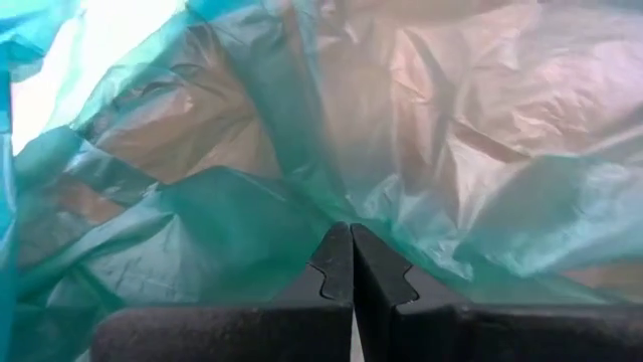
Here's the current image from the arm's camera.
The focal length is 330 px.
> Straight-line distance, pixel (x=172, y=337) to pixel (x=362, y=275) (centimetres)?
5.5
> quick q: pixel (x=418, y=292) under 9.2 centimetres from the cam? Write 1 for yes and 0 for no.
1
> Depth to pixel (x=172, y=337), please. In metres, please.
0.035
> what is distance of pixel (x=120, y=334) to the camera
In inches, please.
1.4
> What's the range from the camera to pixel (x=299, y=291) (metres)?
0.063
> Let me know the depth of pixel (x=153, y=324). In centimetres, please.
3.4
